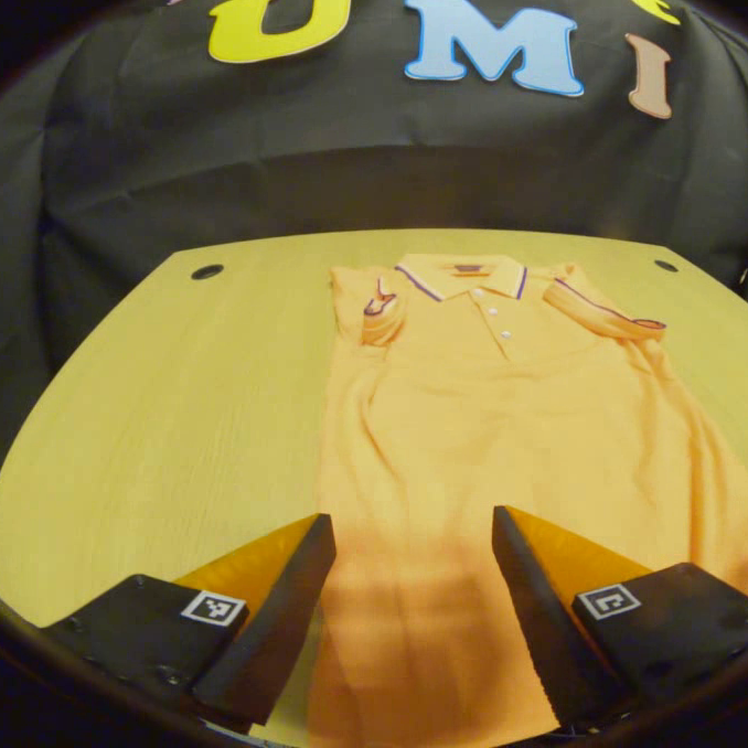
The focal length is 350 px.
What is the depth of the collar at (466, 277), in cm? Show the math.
Actual size ≈ 15.6 cm
Edge pixels: (408, 277), (525, 278)
Size in the image = √((525 − 408)² + (278 − 277)²) = 117 px
Depth = focal length × actual size ÷ size in the image = 350 × 15.6 ÷ 117 = 46.7 cm
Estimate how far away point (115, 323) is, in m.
0.376
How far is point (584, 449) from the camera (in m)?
0.233
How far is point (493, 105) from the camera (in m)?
0.514
